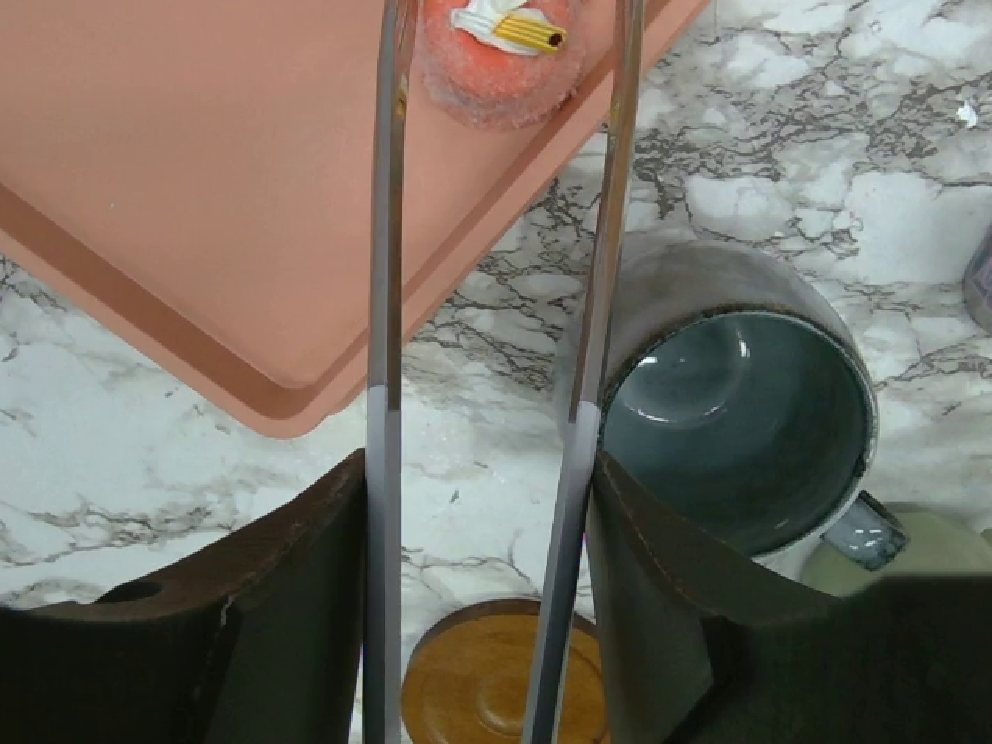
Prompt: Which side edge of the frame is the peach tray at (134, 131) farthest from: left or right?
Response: Right.

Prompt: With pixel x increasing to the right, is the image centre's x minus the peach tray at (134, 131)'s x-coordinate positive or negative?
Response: Positive.

